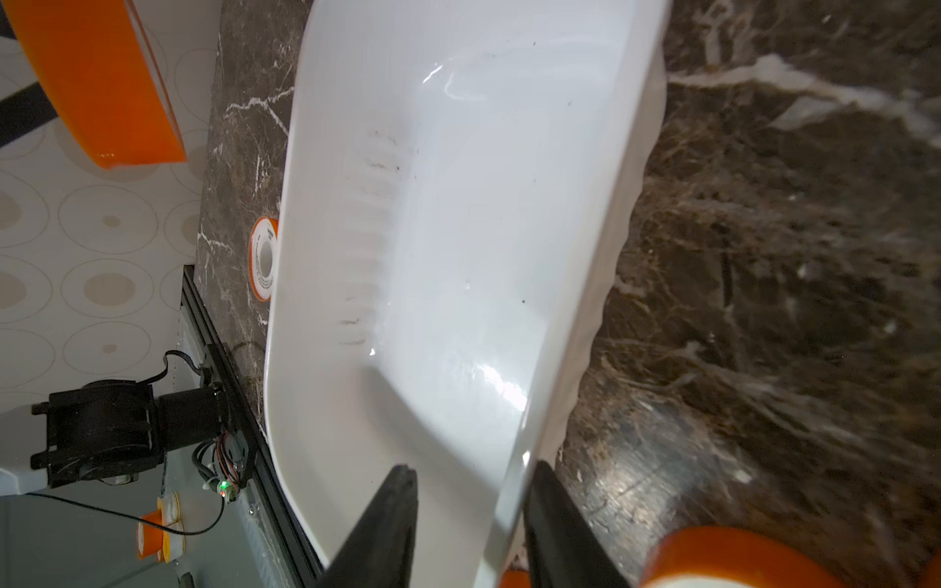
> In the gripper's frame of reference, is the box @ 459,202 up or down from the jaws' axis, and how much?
50 mm up
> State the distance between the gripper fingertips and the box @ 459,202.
121 mm
